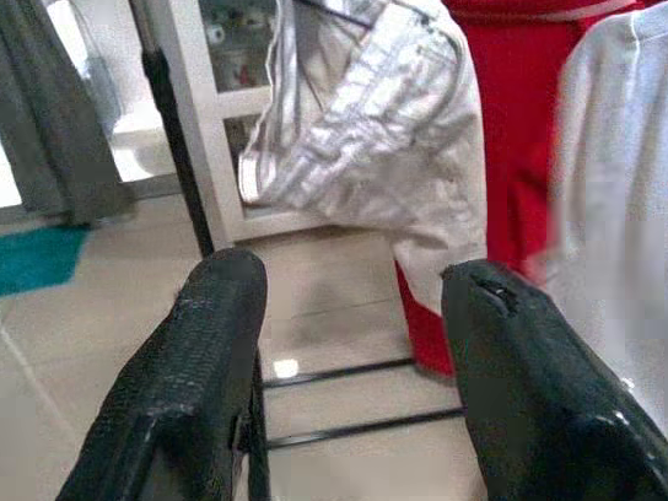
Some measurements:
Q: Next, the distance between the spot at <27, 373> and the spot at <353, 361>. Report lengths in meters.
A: 0.664 meters.
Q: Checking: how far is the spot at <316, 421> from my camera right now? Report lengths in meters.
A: 0.892 meters.
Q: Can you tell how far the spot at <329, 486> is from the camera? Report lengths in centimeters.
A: 81.4 centimeters.
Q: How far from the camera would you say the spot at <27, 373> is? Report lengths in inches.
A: 38.6 inches.
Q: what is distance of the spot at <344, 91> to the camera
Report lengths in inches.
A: 17.6 inches.
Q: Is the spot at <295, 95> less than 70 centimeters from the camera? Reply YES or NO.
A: YES.
